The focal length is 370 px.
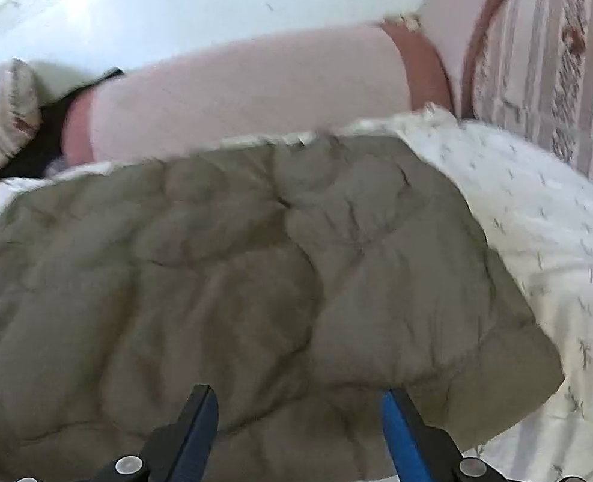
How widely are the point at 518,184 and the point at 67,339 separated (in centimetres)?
50.9

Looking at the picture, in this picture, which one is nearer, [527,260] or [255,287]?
[255,287]

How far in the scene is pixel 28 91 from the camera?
2.146 feet

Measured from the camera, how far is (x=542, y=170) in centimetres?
44.8

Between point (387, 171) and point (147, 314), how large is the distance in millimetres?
196

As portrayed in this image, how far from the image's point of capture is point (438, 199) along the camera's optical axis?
0.760 ft

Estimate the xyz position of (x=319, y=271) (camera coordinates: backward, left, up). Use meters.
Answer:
(-0.193, -0.012, -0.016)

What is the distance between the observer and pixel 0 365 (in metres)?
0.150

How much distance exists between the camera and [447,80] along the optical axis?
68.1 cm

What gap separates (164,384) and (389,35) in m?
0.782

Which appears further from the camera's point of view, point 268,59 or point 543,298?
point 268,59

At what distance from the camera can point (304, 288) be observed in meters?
0.184

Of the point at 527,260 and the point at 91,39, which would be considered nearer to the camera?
the point at 527,260

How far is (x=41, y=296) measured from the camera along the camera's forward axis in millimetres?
188

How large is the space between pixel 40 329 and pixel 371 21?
0.990 m

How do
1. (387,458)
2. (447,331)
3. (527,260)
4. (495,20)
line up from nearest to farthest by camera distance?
(387,458)
(447,331)
(527,260)
(495,20)

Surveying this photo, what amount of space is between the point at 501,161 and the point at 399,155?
292 millimetres

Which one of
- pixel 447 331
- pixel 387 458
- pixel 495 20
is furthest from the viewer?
pixel 495 20

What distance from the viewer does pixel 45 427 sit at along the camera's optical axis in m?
0.131

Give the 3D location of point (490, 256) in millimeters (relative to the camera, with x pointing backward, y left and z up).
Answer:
(-181, -105, -5)

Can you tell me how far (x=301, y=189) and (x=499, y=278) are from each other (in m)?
0.154

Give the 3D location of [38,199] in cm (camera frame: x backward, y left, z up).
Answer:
(-31.7, 26.7, 5.4)

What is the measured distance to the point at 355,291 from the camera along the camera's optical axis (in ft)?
0.584
